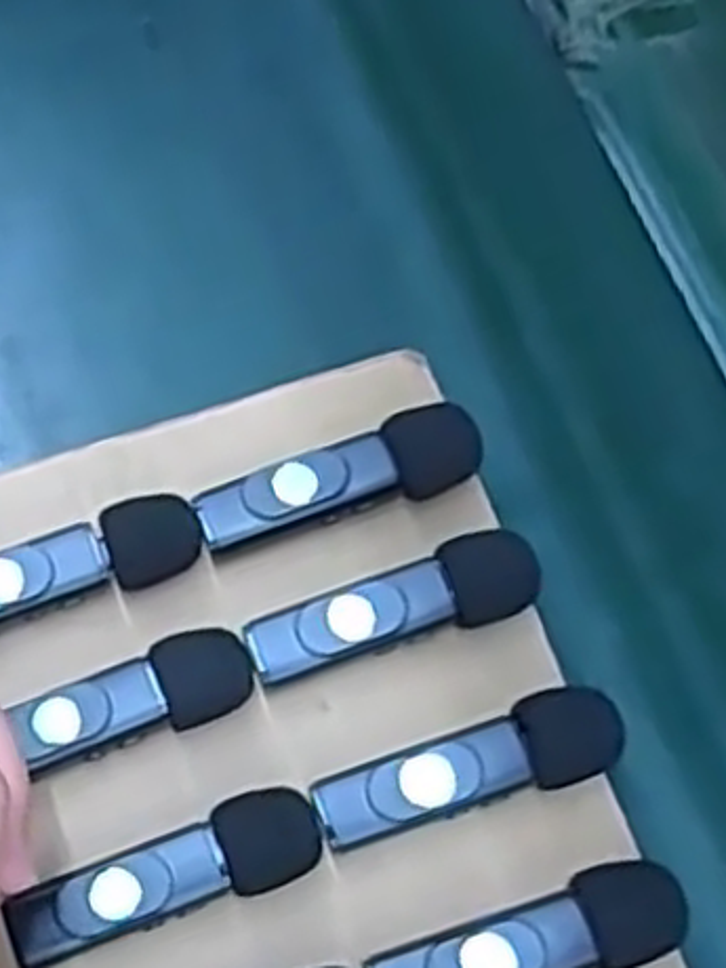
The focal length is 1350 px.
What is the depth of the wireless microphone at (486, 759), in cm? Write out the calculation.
Edge pixels: (319, 818), (620, 716)
Physical size parallel to the image plane ≈ 6.7 cm
Size in pixels = √((620 − 319)² + (818 − 716)²) = 318 px
Depth = focal length × physical size ÷ size in pixels = 1350 × 6.7 ÷ 318 = 28.4 cm
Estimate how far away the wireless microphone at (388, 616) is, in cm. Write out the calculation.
Edge pixels: (251, 654), (536, 559)
Physical size parallel to the image plane ≈ 6.5 cm
Size in pixels = √((536 − 251)² + (654 − 559)²) = 300 px
Depth = focal length × physical size ÷ size in pixels = 1350 × 6.5 ÷ 300 = 29.2 cm
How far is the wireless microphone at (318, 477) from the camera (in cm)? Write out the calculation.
Edge pixels: (202, 534), (480, 433)
Physical size parallel to the image plane ≈ 6.6 cm
Size in pixels = √((480 − 202)² + (534 − 433)²) = 296 px
Depth = focal length × physical size ÷ size in pixels = 1350 × 6.6 ÷ 296 = 30.1 cm
